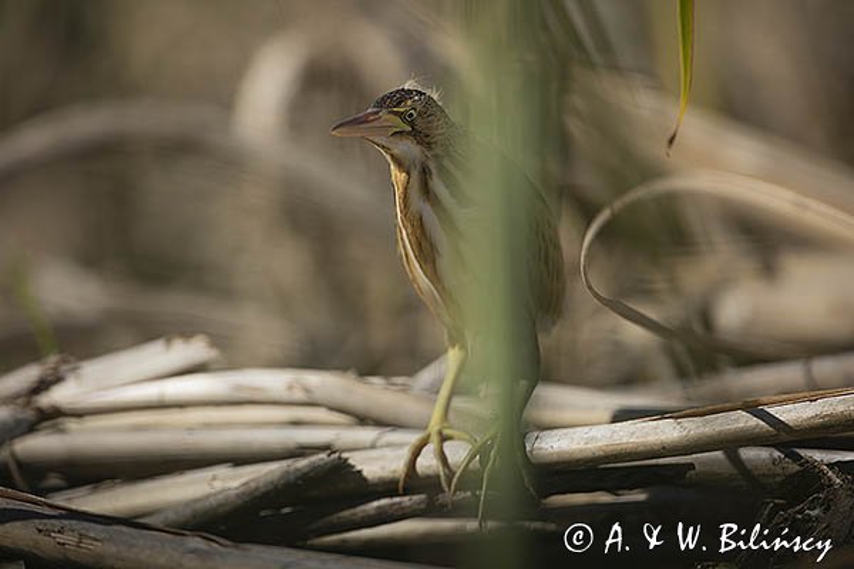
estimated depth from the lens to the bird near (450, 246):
92.3 centimetres
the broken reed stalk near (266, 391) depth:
106.0 centimetres
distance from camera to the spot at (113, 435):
104.4 centimetres
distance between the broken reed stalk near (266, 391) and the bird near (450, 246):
18.1 centimetres
